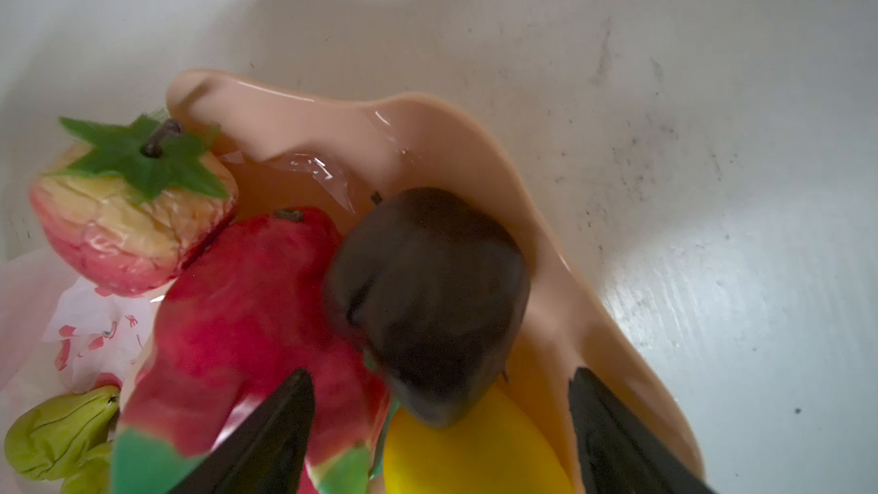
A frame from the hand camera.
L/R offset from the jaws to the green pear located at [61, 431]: Left by 33.1 cm
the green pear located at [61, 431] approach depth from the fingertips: 11.1 cm
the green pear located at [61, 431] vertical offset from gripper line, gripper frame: Down by 21.0 cm
